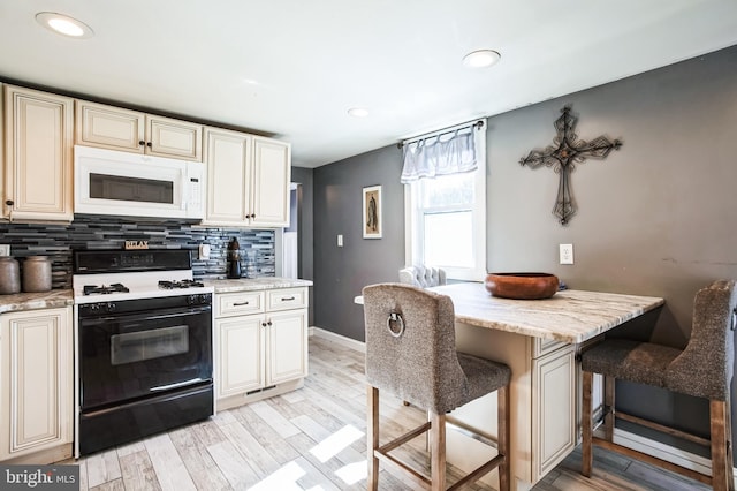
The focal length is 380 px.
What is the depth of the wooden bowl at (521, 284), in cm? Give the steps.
Edges: (485, 285), (559, 285)
Actual size ≈ 38.2 cm
Size in the image = 559 - 485 = 74 px
Depth = focal length · actual size / size in the image = 380 · 38.2 / 74 = 196.2 cm
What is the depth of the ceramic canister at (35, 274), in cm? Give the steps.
Edges: (37, 255), (37, 292)
Actual size ≈ 23.1 cm
Size in the image = 292 - 255 = 37 px
Depth = focal length · actual size / size in the image = 380 · 23.1 / 37 = 237.2 cm
